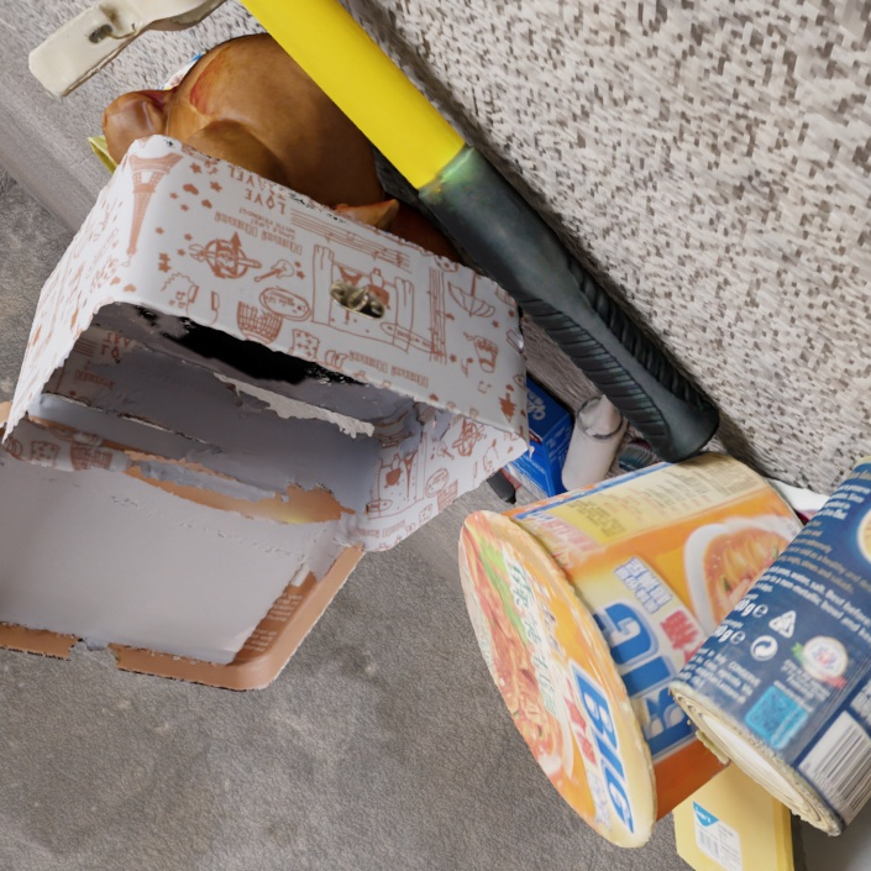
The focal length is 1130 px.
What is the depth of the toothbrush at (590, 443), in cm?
59.6
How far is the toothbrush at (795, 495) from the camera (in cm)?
52.6
